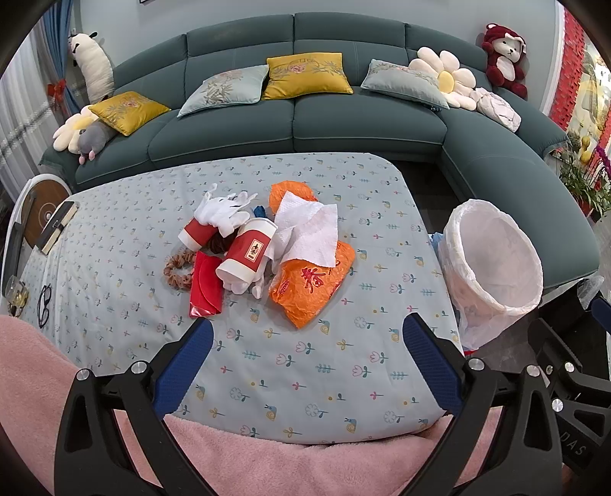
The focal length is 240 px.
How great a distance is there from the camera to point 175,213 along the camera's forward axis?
0.449m

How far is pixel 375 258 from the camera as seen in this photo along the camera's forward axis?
363 millimetres

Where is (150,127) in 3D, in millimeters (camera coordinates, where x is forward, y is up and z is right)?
(949, 658, -847)

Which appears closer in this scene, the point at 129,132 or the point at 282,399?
the point at 282,399

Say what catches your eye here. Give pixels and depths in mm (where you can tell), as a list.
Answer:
- red envelope (206, 286): 308 mm
- glass (15, 292)
- orange plastic bag (309, 286): 306 mm
- floral cloth (306, 382): 257 mm
- teal sofa (298, 126): 861 mm
- brown scrunchie (178, 269): 365 mm

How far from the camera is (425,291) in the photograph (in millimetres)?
323

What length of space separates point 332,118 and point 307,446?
100.1cm

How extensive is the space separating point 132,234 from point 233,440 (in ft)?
1.486

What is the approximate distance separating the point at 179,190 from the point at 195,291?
1.061ft

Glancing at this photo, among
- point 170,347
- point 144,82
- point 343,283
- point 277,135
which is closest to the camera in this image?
point 170,347

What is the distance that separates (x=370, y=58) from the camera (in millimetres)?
1023

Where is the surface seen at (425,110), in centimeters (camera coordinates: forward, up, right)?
(87.0, 65.2, 56.4)

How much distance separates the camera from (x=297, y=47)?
1.018 m

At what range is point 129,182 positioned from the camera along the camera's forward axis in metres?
0.550

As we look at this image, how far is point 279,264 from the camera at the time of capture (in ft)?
1.107

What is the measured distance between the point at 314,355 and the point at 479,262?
0.481 metres

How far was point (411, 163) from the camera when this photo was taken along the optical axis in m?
1.237

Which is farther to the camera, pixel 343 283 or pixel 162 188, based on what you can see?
pixel 162 188
